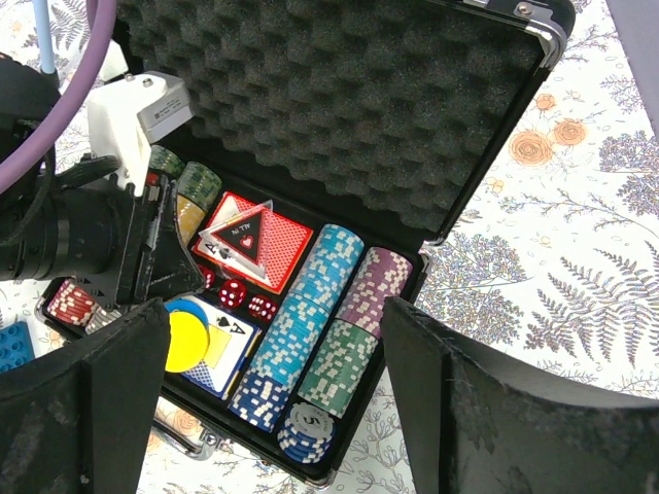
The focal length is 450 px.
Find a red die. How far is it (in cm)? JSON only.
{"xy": [232, 293], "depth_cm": 38.8}
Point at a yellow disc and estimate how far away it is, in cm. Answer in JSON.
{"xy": [189, 334], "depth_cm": 37.0}
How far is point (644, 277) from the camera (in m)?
0.38
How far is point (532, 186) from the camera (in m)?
0.41
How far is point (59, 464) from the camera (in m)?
0.08
